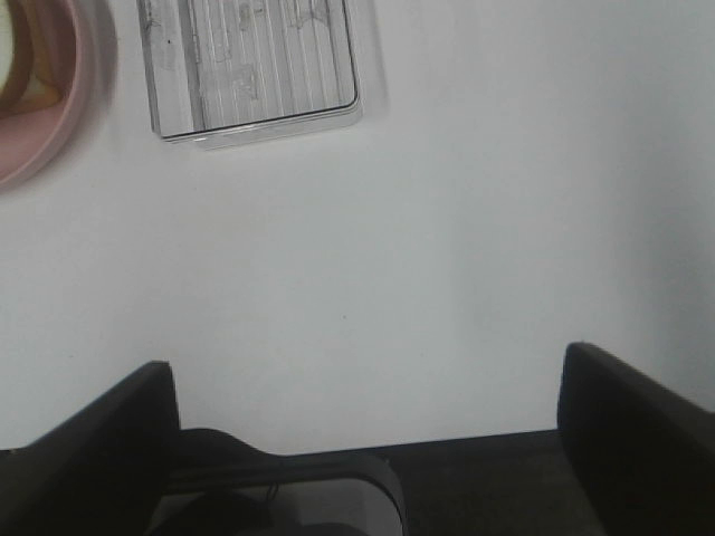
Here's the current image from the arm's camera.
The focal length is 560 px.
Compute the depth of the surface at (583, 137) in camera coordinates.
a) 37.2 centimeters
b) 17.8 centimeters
a
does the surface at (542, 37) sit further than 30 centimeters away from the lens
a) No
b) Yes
b
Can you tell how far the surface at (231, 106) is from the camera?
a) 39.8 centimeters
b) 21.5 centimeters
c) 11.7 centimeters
a
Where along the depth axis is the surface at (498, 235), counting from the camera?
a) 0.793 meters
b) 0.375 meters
b
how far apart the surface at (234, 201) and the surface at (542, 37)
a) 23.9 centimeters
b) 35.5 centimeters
a
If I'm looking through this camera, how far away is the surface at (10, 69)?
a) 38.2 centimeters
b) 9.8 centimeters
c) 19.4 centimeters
a
